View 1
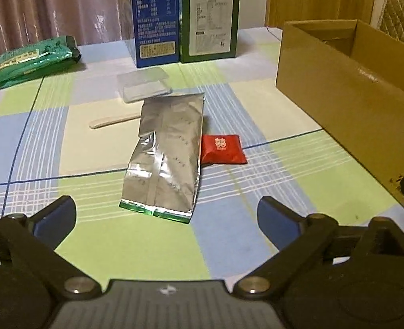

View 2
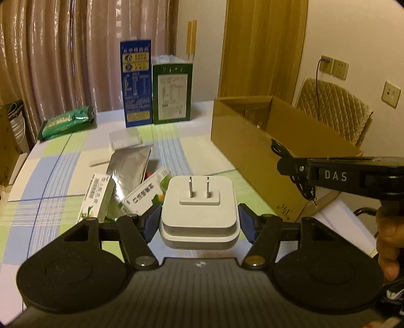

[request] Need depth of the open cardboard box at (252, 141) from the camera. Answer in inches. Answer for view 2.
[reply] The distance from the camera to the open cardboard box at (252, 141) is 14.1 in.
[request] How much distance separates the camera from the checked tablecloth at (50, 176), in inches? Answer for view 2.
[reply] The picture puts the checked tablecloth at (50, 176) at a depth of 14.3 in.
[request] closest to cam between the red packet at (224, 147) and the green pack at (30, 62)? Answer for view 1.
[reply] Between the green pack at (30, 62) and the red packet at (224, 147), the nearer to the camera turns out to be the red packet.
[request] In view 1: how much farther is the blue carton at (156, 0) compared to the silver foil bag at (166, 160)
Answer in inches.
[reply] The blue carton at (156, 0) sits deeper in the scene than the silver foil bag at (166, 160), by 6.1 in.
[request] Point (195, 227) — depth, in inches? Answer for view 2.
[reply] The z-distance from the camera to point (195, 227) is 4.7 in.
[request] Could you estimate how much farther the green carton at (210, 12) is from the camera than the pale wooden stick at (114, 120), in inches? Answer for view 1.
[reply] The additional distance from the camera to the green carton at (210, 12), beyond the pale wooden stick at (114, 120), is 3.8 in.
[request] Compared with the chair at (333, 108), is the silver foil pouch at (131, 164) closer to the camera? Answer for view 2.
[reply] Yes.
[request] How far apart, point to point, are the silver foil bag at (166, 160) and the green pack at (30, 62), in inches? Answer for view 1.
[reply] Going straight from the silver foil bag at (166, 160) to the green pack at (30, 62) covers 15.7 in.
